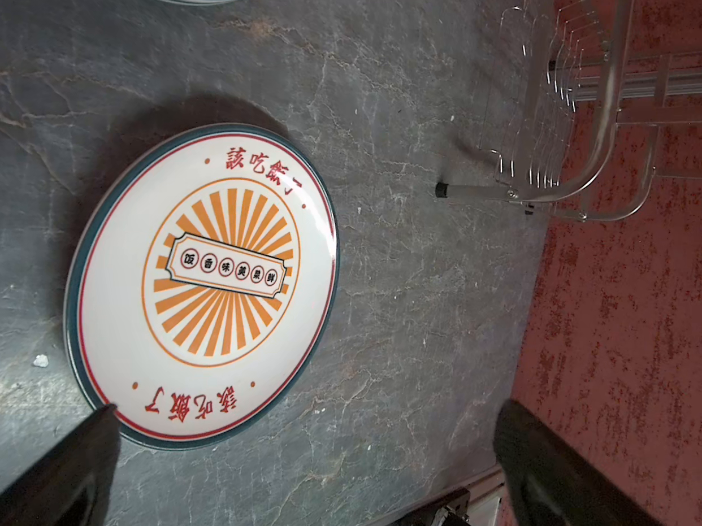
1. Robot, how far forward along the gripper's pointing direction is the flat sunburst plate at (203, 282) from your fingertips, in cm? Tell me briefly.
About 12.5 cm.
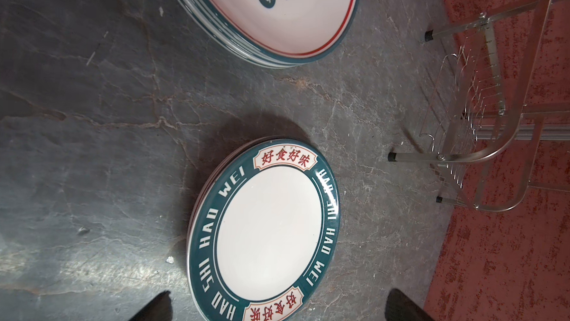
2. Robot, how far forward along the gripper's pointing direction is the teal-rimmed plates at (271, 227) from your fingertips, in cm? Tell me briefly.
About 13.1 cm.
